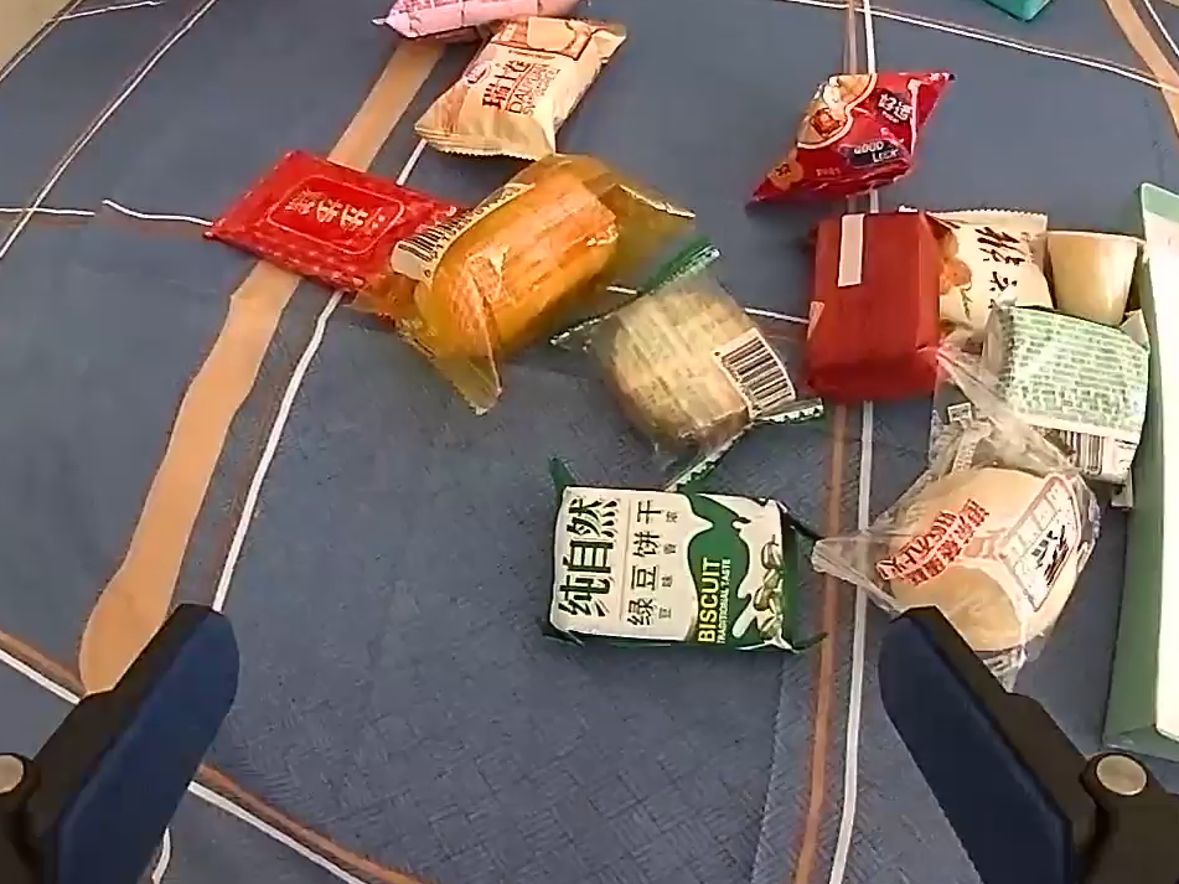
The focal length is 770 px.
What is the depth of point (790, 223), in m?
0.285
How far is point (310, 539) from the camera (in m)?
0.235
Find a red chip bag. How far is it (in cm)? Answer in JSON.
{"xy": [863, 122], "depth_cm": 25.1}
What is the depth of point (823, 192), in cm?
27.0
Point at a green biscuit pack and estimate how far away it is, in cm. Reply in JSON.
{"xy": [650, 563], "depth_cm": 19.5}
